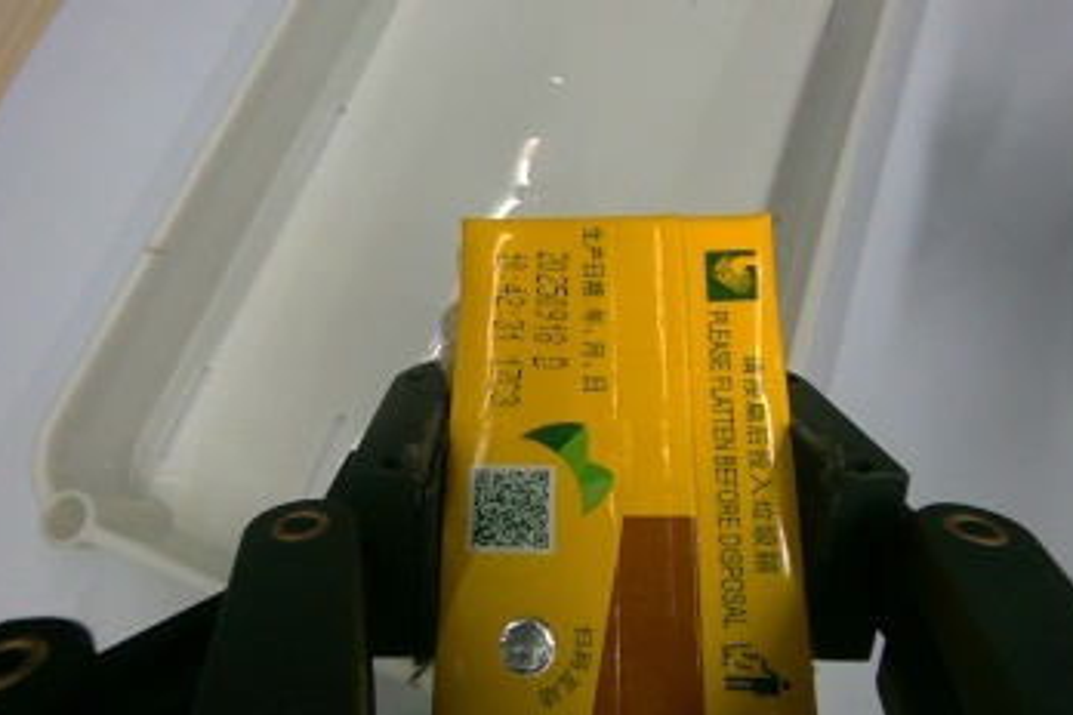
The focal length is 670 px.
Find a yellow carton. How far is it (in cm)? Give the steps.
Position in the image: (624, 624)
Opposite edges: (448, 477), (790, 477)
Apparent size = 790 - 448 = 342 px
Real size ≈ 4.2 cm
Depth = focal length × real size / apparent size = 670 × 4.2 / 342 = 8.2 cm
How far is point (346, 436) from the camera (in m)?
0.23
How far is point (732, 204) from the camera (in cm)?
23.9
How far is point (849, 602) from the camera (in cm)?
7.7
